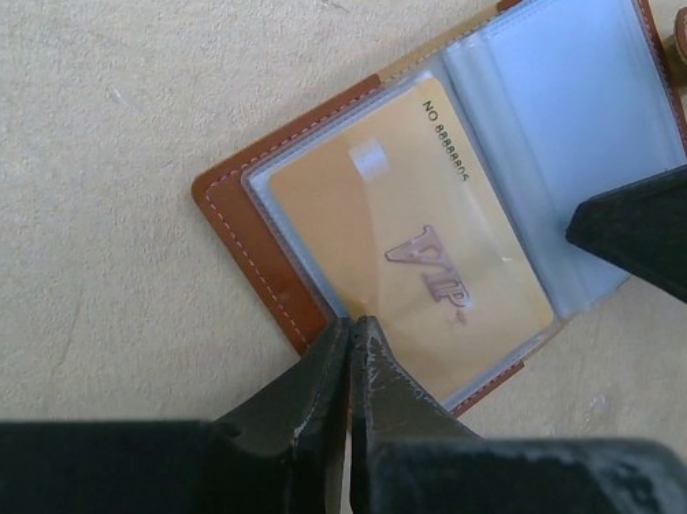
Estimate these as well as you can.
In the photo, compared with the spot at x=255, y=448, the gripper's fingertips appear higher.
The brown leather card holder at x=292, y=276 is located 0.02 m from the end effector's fingertips.
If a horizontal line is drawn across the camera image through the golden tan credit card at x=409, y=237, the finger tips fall below it.
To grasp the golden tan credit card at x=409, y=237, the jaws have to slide right.
